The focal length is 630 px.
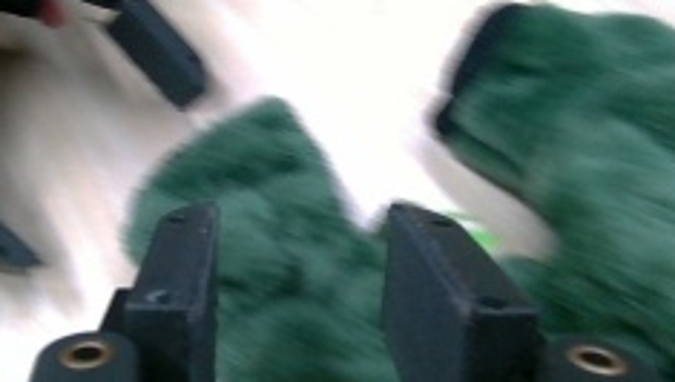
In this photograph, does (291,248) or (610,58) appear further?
(610,58)

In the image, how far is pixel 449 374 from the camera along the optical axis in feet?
0.254

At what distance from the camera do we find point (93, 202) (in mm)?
196

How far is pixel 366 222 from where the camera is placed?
0.639 ft

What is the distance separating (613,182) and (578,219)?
11 mm

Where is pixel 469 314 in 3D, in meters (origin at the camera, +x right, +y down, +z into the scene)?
(0.014, 0.014, 0.073)

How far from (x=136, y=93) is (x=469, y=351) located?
188mm

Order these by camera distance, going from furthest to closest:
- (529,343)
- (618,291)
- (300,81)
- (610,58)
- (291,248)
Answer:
(300,81), (610,58), (291,248), (618,291), (529,343)

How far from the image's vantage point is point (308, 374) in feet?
0.432

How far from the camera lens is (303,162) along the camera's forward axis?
0.172m

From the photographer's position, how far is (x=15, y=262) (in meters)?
0.159

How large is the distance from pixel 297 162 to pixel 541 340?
0.347 ft

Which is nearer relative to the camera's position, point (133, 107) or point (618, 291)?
point (618, 291)

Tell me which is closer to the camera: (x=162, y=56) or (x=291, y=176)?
(x=291, y=176)

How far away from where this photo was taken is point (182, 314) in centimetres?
6.9

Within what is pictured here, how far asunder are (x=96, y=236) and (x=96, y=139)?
4.3cm

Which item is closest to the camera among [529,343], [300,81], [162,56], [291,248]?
[529,343]

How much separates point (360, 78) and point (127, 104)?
87 millimetres

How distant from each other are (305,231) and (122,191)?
0.076 meters

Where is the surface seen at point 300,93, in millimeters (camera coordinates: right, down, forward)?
(-14, -35, 229)

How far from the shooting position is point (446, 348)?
3.07 inches

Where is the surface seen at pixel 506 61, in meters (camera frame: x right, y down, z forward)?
(0.047, -0.036, 0.187)

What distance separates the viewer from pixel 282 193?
0.537ft
